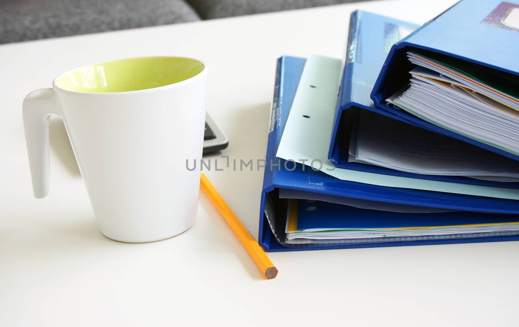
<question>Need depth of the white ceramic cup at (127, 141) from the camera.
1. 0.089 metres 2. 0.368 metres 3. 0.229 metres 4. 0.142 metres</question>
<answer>2.</answer>
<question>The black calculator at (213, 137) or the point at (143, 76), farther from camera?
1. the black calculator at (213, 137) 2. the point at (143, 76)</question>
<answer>1.</answer>
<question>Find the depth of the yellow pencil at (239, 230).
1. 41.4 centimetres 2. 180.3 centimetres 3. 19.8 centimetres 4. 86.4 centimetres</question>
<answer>1.</answer>
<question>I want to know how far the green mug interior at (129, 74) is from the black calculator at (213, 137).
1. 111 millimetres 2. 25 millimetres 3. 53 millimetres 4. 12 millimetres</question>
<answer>1.</answer>
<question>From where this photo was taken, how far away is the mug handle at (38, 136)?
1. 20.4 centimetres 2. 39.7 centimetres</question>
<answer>2.</answer>
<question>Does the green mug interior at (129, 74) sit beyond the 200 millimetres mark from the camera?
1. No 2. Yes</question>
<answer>2.</answer>
